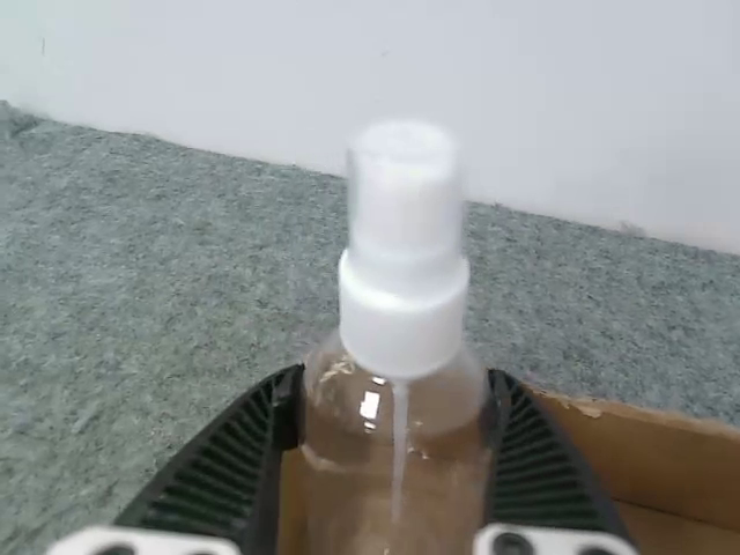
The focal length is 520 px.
Depth difference? the spot at pixel (x=139, y=102) vs. the spot at pixel (x=98, y=479). In millimeters, please. Digits only.
Answer:
202
Distance from the spot at pixel (x=493, y=116) to the spot at pixel (x=139, y=102) (millimeters)? Digits only.
Answer:
277
Give the depth of the spot at pixel (x=614, y=87) relative to the camera. In millimeters, please. Digits only.
Answer:
313
How much more remote from the camera is the spot at pixel (x=597, y=219) than the spot at pixel (x=54, y=517) (millimeters)? Digits only.
Answer:
171
Which is closer to where the photo was taken from, the spot at pixel (x=493, y=116) or the spot at pixel (x=590, y=19)?
Answer:
spot at pixel (x=590, y=19)
